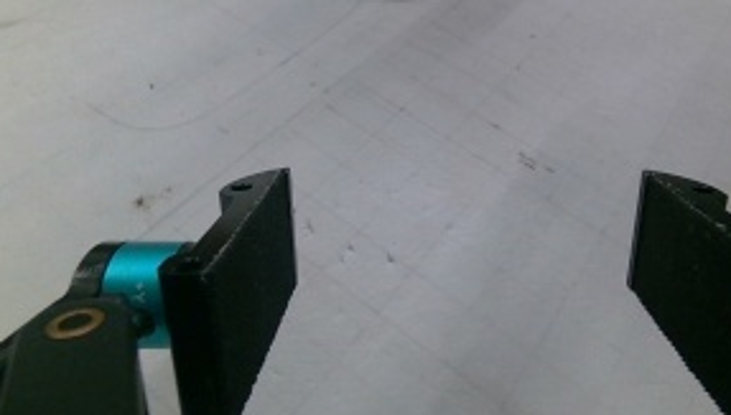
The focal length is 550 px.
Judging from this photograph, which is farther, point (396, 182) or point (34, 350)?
point (396, 182)

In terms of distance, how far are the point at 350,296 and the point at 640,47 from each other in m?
0.207

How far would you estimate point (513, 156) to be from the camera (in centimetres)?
22.4

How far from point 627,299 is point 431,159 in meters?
0.089

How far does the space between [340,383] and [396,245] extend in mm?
51

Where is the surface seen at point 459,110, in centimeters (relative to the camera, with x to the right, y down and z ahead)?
(4.1, -4.2, 23.6)

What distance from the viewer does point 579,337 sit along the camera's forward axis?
18.0 cm

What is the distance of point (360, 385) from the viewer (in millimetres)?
167

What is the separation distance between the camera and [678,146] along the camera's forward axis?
0.234 metres

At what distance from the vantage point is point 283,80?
239 millimetres

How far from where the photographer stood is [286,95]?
23.4cm

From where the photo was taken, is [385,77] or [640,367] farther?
[385,77]

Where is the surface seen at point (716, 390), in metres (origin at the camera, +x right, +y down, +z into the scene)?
(0.051, 0.027, 0.077)

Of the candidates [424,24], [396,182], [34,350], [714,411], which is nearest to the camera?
[34,350]

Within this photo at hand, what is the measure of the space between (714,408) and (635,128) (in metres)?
0.122

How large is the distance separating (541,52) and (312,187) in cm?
14.0

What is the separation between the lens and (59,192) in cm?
20.0

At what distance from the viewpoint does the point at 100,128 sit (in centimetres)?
21.7

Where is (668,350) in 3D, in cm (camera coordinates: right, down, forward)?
(10.2, 4.8, 17.9)

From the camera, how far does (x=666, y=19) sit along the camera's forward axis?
0.291m

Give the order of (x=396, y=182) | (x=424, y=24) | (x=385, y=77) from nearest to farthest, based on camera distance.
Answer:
(x=396, y=182) < (x=385, y=77) < (x=424, y=24)

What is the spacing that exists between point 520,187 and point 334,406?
109 mm

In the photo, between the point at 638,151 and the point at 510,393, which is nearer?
the point at 510,393
